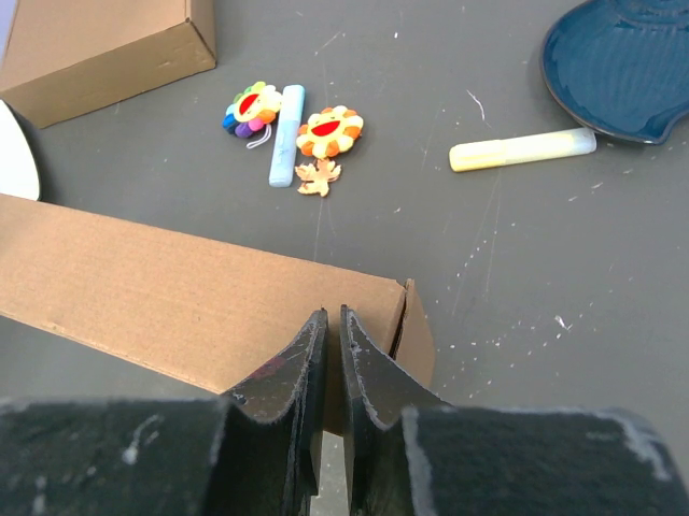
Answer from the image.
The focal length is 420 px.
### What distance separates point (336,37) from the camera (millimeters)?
485 millimetres

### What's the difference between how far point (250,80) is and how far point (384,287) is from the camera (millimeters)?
333 millimetres

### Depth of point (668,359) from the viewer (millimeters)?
286 millimetres

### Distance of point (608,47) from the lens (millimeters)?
375 millimetres

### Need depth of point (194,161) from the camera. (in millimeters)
464 millimetres

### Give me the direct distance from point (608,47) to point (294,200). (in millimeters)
318 millimetres

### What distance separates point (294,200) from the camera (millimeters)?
411 millimetres

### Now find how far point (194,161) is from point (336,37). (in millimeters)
218 millimetres

